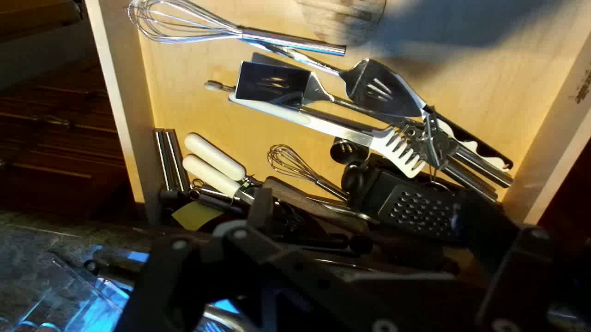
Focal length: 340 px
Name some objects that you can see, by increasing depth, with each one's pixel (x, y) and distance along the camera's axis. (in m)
wooden drawer: [515, 75]; 0.428 m
large metal whisk: [161, 21]; 0.456 m
metal turner spatula: [274, 84]; 0.470 m
black grater: [421, 208]; 0.515 m
small metal whisk: [284, 160]; 0.548 m
yellow paper: [193, 215]; 0.579 m
metal tongs: [175, 179]; 0.595 m

